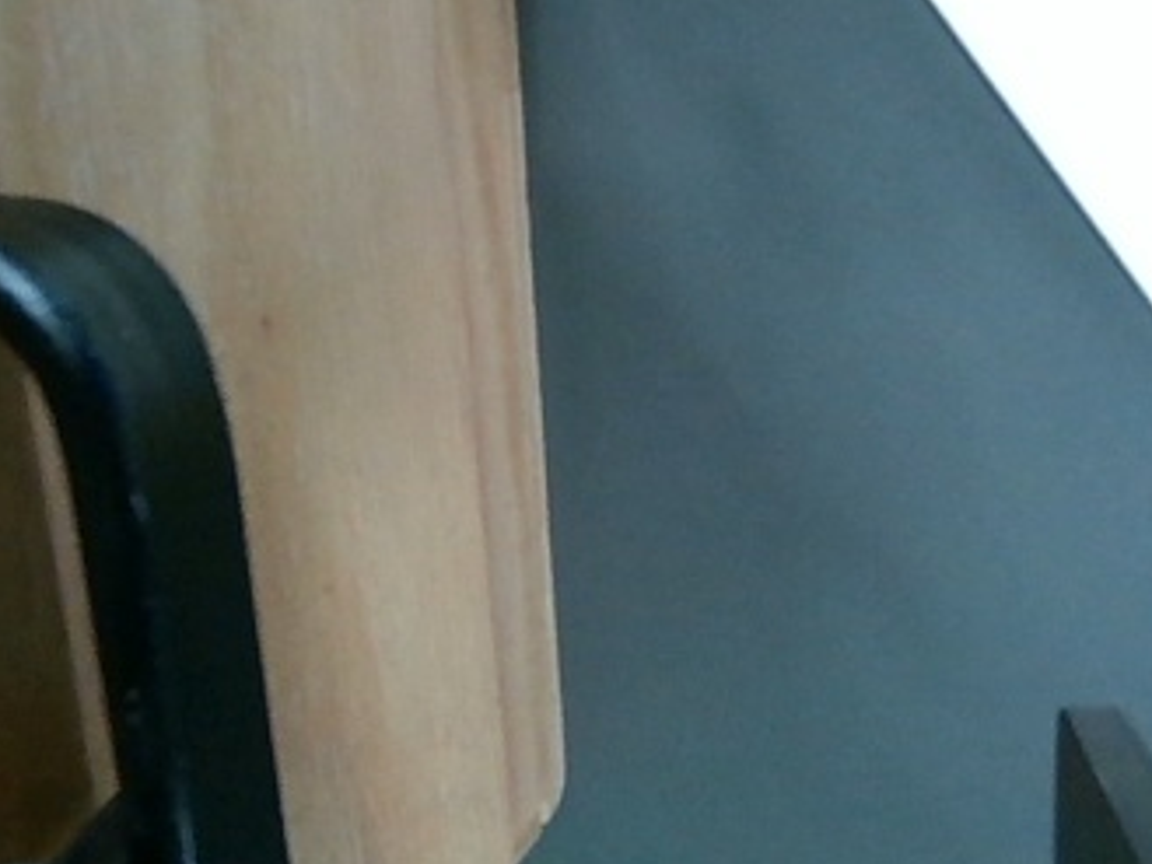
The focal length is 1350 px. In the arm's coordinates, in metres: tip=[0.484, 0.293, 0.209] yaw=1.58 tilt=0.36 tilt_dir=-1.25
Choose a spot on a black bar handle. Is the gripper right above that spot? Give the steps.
Black bar handle: pixel (124, 589)
Going straight down, the gripper lands at: (978, 279)
Offset right in the image ≈ -0.027 m
Offset up in the image ≈ 0.036 m (measured in the arm's xy plane; from this camera angle, the point appears below the landing spot)
Image right, in the arm's axes = (cos(yaw), sin(yaw)) = (cos(1.58), sin(1.58)) = (-0.009, 1.000)
Image up, in the arm's axes = (-sin(yaw), cos(yaw)) = (-1.000, -0.009)
Move = offset right × image right + offset up × image up = -0.027 × (-0.009, 1.000) + 0.036 × (-1.000, -0.009) = (-0.036, -0.027) m
New position = tip + move = (0.484, 0.293) + (-0.036, -0.027) = (0.448, 0.266) m
Length of the move = √((-0.036)² + (-0.027)²) = 0.045 m
Lined up (within 0.02 m)? 0.045 ≥ 0.02, so no
